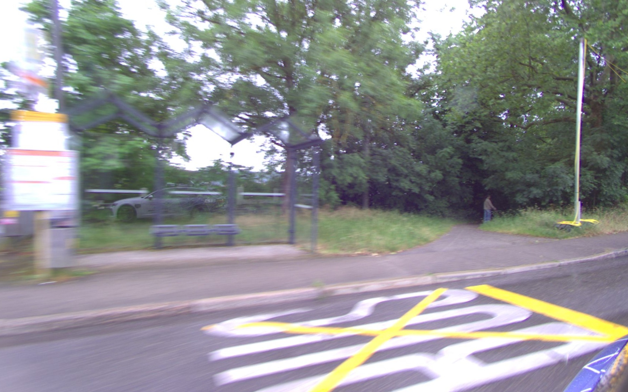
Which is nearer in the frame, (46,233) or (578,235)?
(46,233)

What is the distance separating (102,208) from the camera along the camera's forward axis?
1039 centimetres

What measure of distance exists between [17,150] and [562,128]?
21.8 meters

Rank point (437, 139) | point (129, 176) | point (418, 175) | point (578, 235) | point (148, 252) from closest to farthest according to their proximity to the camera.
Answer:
point (148, 252)
point (129, 176)
point (578, 235)
point (418, 175)
point (437, 139)

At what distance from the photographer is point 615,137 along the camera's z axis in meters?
13.5

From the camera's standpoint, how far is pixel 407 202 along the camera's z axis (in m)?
20.0

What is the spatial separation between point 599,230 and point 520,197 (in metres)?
4.80

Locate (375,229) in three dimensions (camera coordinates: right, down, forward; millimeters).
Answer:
(1488, 771, 8423)

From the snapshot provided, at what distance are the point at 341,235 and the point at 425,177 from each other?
1052cm

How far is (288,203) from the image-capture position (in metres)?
13.0

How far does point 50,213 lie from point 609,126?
19.9 m

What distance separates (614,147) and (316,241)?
13447 millimetres

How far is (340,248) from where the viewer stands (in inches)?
300

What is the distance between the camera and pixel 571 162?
15.7 m

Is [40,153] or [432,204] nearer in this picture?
[40,153]

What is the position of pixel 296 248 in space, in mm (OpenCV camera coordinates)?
(-392, 1137, 7753)

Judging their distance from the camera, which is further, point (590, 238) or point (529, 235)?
point (529, 235)

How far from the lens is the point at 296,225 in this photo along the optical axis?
31.7 feet

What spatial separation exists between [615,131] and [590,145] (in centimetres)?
199

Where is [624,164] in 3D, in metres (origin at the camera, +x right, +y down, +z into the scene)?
(12.47, -1.23, 13.85)

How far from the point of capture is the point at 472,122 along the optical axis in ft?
71.3

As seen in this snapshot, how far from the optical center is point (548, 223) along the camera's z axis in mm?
11412

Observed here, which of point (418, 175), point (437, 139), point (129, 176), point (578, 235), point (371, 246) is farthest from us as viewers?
point (437, 139)
